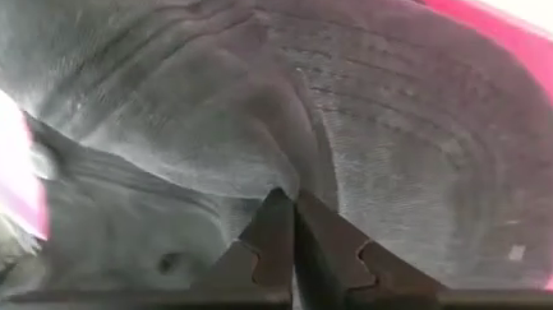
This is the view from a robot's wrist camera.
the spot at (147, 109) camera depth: 113 mm
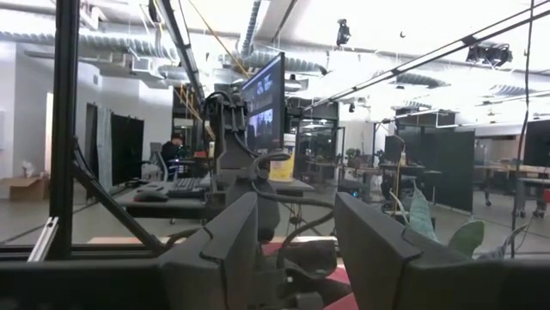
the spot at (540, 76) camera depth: 4707 mm
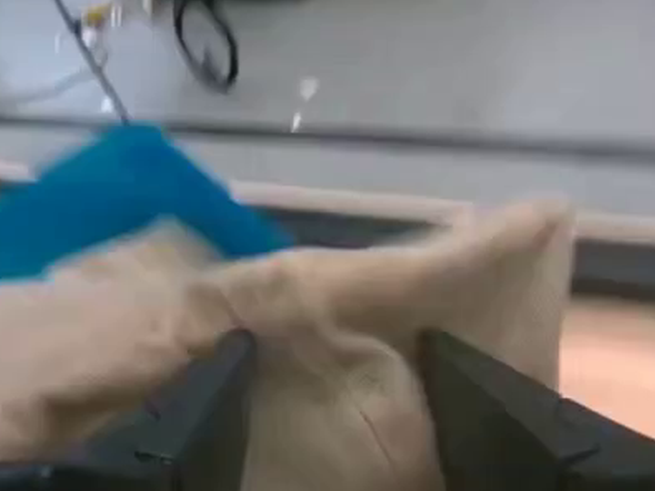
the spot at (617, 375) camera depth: 188 mm
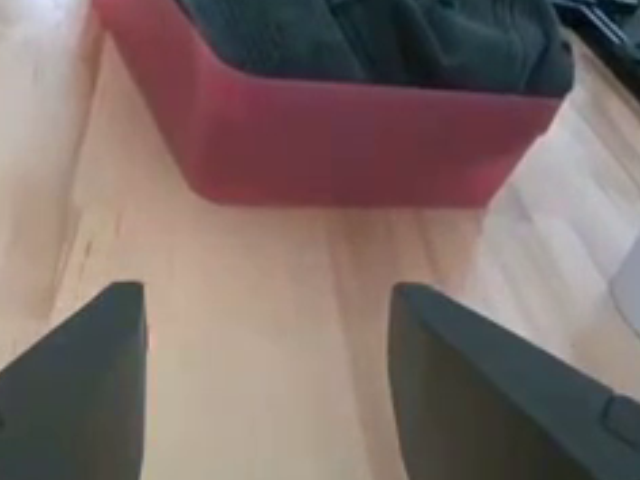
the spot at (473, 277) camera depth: 409 mm
